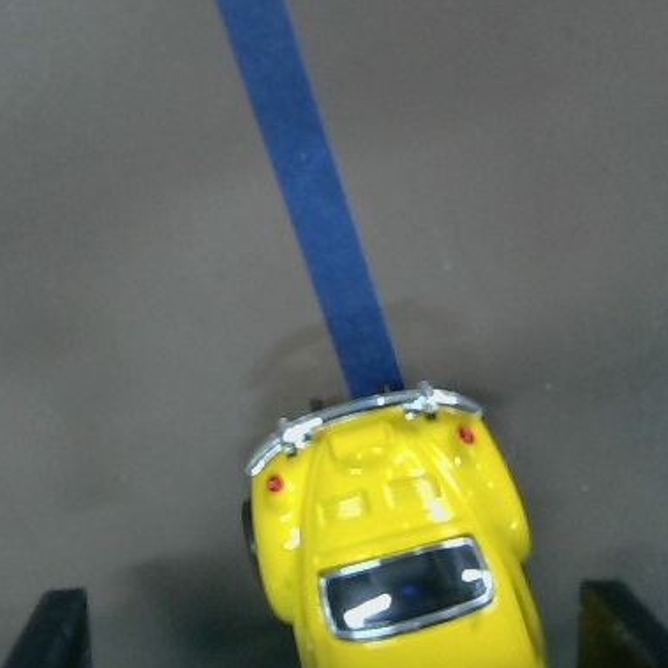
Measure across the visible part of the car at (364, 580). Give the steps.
Physical size: about 4.4 cm
Opposite edges: (266, 599), (530, 549)
Apparent size = sqrt((530 - 266)^2 + (599 - 549)^2) = 269 px
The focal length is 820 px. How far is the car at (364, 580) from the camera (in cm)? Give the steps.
Distance from the camera = focal length * physical size / apparent size = 820 * 4.4 / 269 = 13.4 cm
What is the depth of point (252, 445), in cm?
15.4
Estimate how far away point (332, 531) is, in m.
0.129
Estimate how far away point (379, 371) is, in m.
0.150
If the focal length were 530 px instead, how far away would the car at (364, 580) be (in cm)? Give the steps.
Distance from the camera = focal length * physical size / apparent size = 530 * 4.4 / 269 = 8.7 cm
